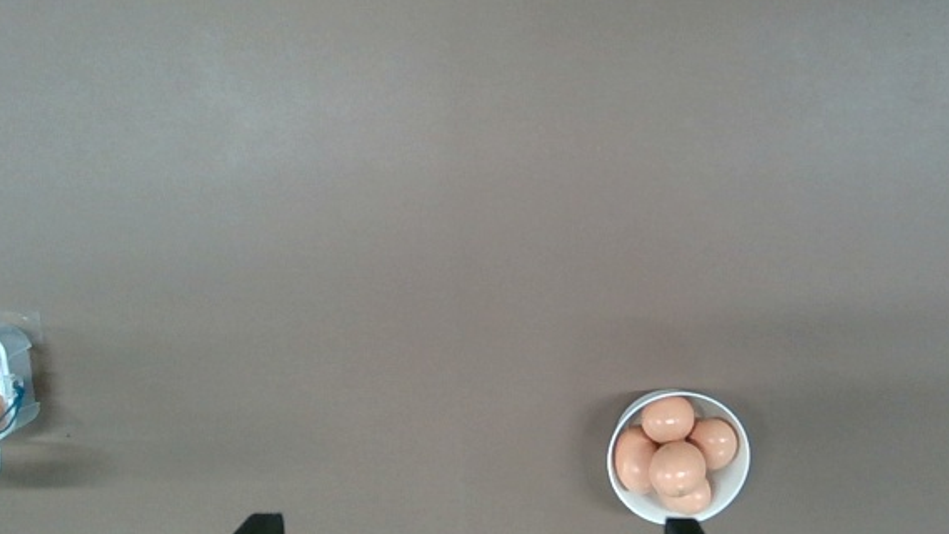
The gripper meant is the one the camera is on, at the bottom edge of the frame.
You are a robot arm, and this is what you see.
| fingertip distance (the bowl at pixel column 728, row 481) | 430 millimeters |
| fingertip-to-brown egg at pixel column 676, row 469 distance | 377 millimeters |
